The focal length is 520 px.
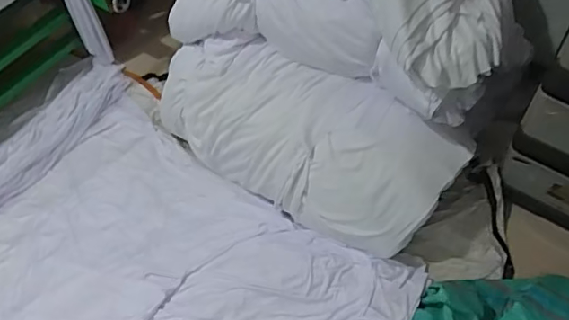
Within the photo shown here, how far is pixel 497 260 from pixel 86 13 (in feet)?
4.608

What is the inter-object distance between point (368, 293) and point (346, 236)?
14.7cm

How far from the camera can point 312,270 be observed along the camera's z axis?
51.69 inches

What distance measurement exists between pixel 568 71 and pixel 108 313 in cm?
119.1

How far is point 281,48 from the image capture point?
1325 millimetres

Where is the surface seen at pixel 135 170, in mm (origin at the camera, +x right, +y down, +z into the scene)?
(-444, 31, 1559)

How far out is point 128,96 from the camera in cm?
169.3

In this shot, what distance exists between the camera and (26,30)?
160.7 centimetres

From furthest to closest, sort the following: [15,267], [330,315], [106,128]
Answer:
[106,128] → [15,267] → [330,315]

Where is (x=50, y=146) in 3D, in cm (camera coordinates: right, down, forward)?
(-73.4, -4.1, 163.7)

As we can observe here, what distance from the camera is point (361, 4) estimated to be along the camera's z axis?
3.779ft

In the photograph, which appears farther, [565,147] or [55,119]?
[55,119]

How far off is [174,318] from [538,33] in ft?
4.032

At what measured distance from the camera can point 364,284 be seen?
1.286 meters

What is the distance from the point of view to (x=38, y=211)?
1511mm

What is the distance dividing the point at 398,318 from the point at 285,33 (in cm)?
73.4

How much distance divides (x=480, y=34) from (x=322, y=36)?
358mm

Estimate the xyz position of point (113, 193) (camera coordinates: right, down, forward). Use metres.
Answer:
(-0.498, 0.098, 1.520)

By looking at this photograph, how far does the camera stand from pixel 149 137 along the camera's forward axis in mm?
1607

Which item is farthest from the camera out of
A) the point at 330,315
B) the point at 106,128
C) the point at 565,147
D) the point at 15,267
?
the point at 106,128

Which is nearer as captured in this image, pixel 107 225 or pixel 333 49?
pixel 333 49

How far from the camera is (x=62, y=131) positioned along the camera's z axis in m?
1.662

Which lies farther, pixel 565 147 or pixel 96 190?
pixel 96 190
